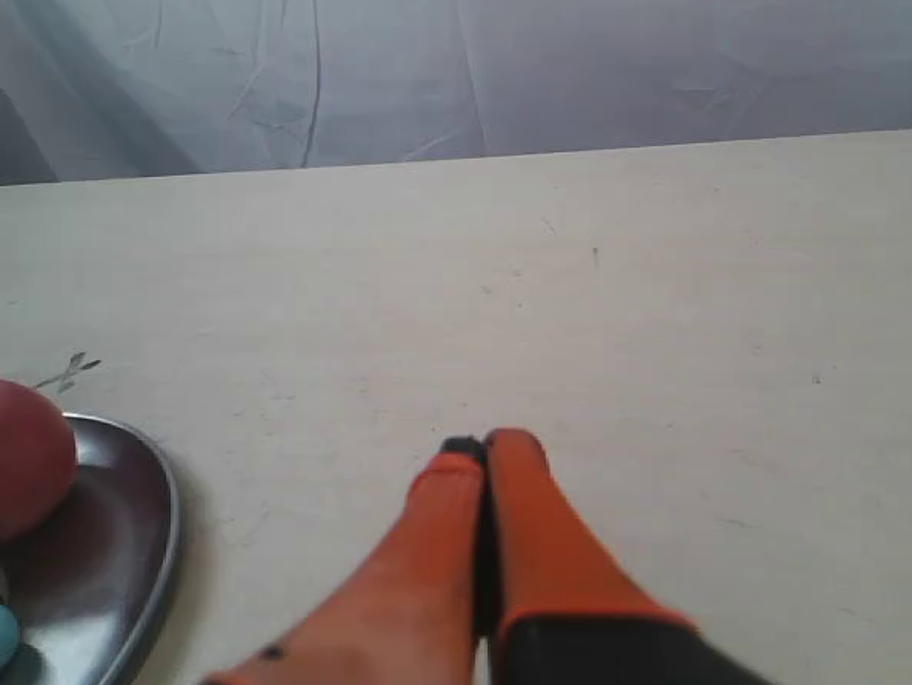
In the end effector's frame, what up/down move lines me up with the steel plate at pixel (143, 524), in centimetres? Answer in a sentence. The gripper's vertical error to the steel plate at pixel (143, 524), expressed in its own frame, is 16.3 cm down.
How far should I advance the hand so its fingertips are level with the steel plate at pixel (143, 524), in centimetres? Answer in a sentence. Along where the gripper points, the separation between its tips and the steel plate at pixel (143, 524) is 20.8 cm.
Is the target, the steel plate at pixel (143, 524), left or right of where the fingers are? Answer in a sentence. In the photo, the steel plate at pixel (143, 524) is found to the left of the gripper.
